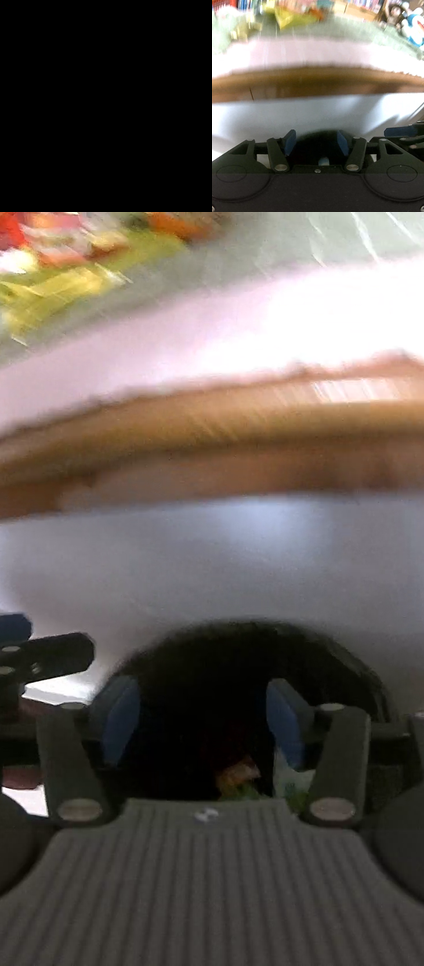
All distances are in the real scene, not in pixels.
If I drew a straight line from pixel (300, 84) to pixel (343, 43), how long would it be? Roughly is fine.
About 11 centimetres.
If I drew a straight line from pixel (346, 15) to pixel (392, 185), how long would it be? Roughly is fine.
About 70 centimetres.
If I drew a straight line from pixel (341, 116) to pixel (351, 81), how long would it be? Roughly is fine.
About 16 centimetres.
